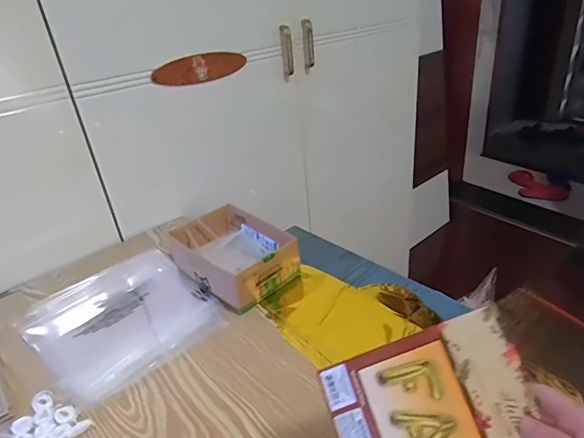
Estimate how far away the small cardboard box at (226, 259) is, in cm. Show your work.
Edge pixels: (187, 222), (282, 287)
Real span ≈ 18.2 cm
Span in the image = √((282 − 187)² + (287 − 222)²) = 115 px
Focal length ≈ 440 px
Distance from the camera = focal length × real span / span in the image = 440 × 18.2 / 115 = 69.6 cm
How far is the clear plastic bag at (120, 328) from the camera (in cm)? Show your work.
Edge pixels: (59, 395), (213, 298)
Real span ≈ 26.2 cm
Span in the image = √((213 − 59)² + (395 − 298)²) = 182 px
Distance from the camera = focal length × real span / span in the image = 440 × 26.2 / 182 = 63.3 cm
